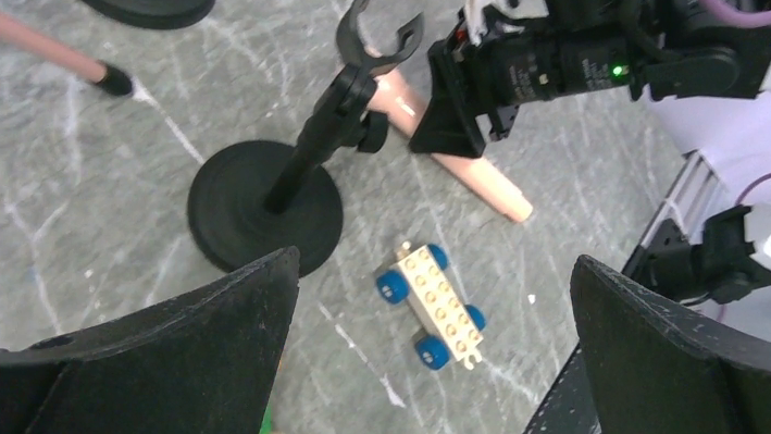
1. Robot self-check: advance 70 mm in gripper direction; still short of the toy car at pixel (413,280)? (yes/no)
Yes
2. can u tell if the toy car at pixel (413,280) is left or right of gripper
Left
